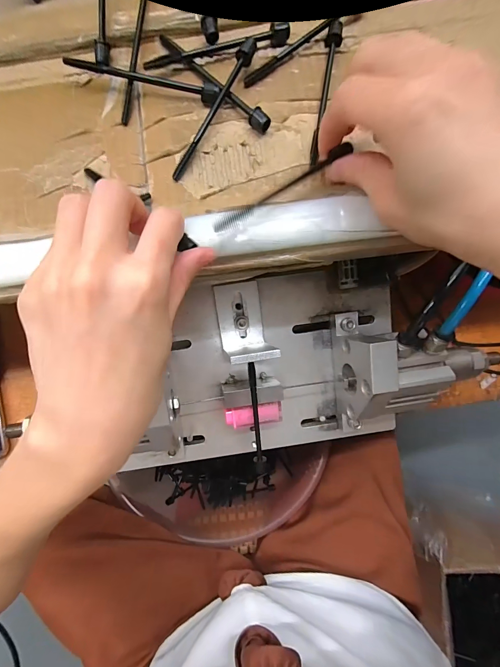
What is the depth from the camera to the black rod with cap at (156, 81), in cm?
21.2
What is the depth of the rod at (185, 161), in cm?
20.5
